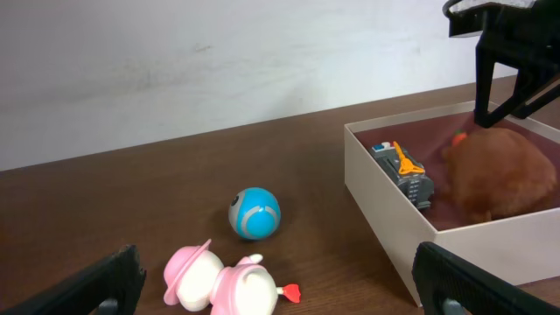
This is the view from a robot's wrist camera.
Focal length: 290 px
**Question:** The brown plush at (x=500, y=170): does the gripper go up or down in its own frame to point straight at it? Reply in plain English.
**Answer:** In the gripper's own frame, the vertical direction toward the brown plush at (x=500, y=170) is down.

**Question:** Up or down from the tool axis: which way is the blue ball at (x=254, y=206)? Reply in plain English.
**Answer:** In the gripper's own frame, pointing straight at the blue ball at (x=254, y=206) requires the gripper to move down.

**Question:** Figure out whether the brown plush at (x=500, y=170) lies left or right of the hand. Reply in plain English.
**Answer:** Relative to my fingers, the brown plush at (x=500, y=170) is on my right.

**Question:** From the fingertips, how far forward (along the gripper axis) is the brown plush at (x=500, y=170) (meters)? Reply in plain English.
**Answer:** Only counting the approach direction, the brown plush at (x=500, y=170) is forward of the fingertip plane by 0.183 meters.

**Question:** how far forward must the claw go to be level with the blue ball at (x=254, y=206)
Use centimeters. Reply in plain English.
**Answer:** The approach depth from the fingertips to the blue ball at (x=254, y=206) is about 17.8 centimeters.

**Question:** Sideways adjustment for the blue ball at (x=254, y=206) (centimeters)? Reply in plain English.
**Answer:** In the left-right direction, the blue ball at (x=254, y=206) is displaced from the claw by 2.8 centimeters left.

